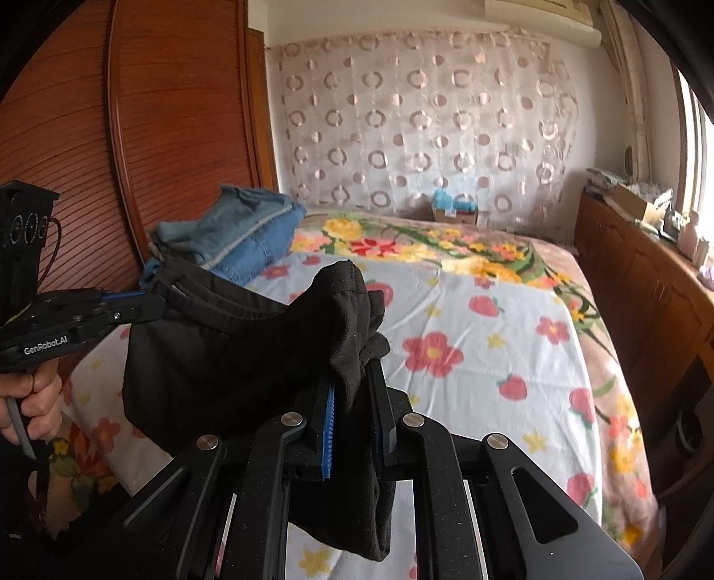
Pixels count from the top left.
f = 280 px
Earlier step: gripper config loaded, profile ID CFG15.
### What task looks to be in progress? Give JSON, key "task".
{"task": "handling or folding a dark garment over a bed"}

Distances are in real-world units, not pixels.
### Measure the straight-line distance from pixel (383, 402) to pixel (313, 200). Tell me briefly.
234.5 cm

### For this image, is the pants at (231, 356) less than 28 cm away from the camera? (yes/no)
yes

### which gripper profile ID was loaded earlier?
CFG15

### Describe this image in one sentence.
Two black grippers, one with a hand holding it, grip a dark garment over a bed with a floral and strawberry print sheet, in a bedroom with a wooden wardrobe and low cabinets.

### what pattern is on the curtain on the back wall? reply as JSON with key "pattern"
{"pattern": "circles and rings"}

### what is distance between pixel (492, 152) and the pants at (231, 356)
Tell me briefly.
That's roughly 204.1 cm.

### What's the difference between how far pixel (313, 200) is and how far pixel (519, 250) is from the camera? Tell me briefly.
115.1 cm behind.

